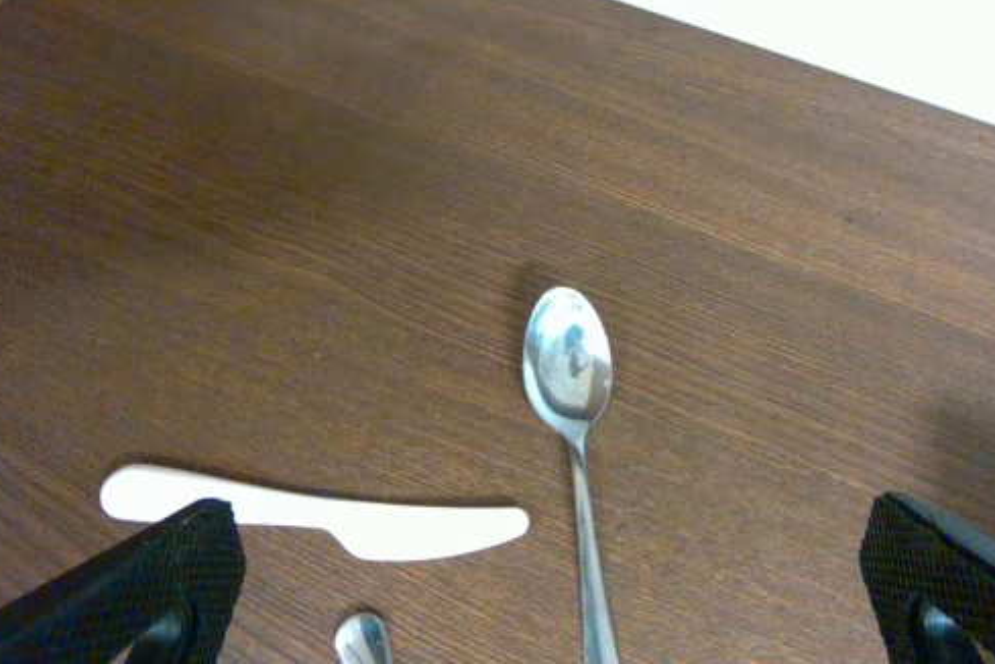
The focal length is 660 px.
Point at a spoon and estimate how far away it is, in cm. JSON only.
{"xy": [566, 345], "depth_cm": 29.6}
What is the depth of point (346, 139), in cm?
36.6
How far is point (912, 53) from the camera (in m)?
0.38
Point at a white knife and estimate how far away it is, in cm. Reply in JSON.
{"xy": [389, 532], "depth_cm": 27.6}
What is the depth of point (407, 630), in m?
0.26
